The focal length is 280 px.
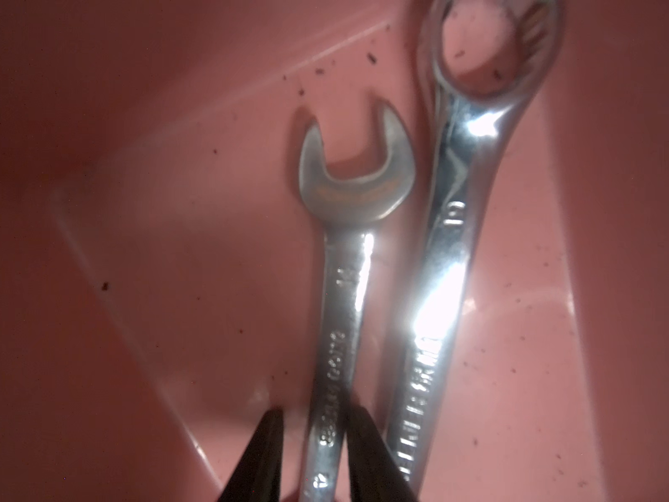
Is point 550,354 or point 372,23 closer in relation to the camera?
point 372,23

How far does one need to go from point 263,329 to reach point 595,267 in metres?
0.098

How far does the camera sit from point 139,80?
0.223 ft

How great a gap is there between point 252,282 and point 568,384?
4.38 inches

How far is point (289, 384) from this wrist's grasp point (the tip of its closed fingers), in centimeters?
1.3

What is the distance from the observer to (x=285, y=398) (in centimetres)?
9.7

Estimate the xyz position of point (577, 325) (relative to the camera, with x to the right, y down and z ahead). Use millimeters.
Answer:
(76, 22, 92)

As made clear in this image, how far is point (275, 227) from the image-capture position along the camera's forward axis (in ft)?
0.273

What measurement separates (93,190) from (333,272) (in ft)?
0.243

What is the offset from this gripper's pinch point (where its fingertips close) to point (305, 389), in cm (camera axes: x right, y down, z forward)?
(-0.5, -0.7, 0.1)

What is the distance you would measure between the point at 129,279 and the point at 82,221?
0.82 inches

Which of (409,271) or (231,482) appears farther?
(409,271)

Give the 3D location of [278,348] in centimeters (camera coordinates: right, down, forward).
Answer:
(-1.9, 3.1, 9.2)

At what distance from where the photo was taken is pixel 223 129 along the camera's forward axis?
2.97 inches

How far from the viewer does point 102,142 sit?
7.4 centimetres

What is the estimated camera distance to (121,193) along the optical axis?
0.080m

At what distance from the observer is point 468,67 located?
0.071m

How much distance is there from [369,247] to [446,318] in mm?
28

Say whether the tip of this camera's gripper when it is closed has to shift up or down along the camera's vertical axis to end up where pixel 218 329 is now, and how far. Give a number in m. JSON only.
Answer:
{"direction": "up", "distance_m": 0.027}

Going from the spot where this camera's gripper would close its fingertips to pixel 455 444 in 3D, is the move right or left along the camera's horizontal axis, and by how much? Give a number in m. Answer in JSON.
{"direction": "right", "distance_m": 0.050}

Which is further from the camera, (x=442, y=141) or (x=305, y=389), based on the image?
(x=305, y=389)

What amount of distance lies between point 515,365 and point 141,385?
12.6 centimetres

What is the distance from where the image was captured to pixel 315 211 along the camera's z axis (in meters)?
0.075

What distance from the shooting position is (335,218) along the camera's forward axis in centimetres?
7.6

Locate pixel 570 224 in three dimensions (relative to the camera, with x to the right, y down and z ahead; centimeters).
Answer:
(6.5, -0.7, 8.1)
